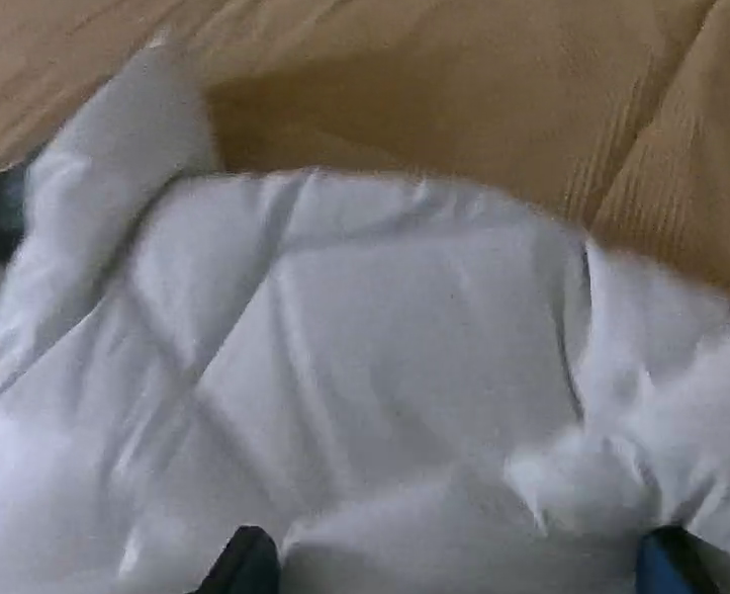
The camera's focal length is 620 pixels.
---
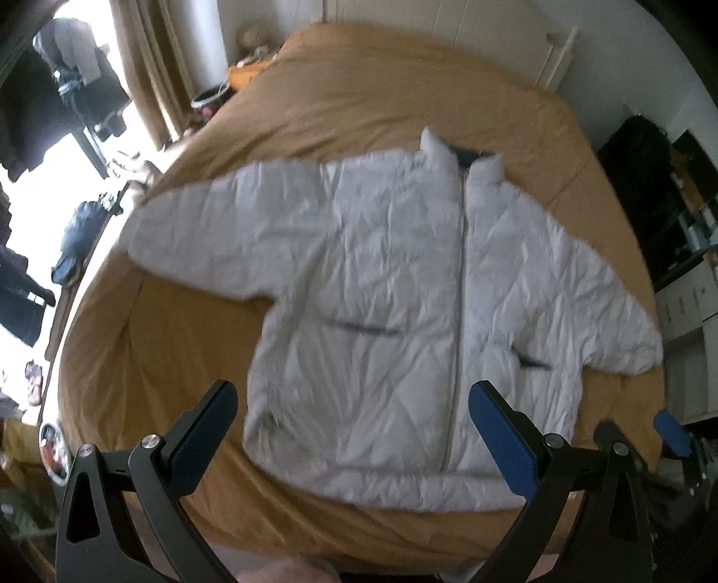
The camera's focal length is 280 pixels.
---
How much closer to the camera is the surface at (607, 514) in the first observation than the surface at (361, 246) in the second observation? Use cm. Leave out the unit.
36.3

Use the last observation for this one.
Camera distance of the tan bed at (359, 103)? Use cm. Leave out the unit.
67.3

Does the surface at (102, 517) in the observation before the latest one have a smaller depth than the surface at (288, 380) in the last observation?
yes

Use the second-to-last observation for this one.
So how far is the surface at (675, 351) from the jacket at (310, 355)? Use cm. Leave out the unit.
7.5

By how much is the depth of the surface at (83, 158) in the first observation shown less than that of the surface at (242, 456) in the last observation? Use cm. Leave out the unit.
12.4

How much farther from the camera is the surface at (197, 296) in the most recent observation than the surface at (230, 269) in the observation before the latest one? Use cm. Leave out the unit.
25.3

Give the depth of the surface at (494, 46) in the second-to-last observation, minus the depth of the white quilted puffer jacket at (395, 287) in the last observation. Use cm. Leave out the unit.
-24.2

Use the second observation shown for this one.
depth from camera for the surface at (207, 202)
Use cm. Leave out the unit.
47.0

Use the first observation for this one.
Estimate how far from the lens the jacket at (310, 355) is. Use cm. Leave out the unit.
13.5

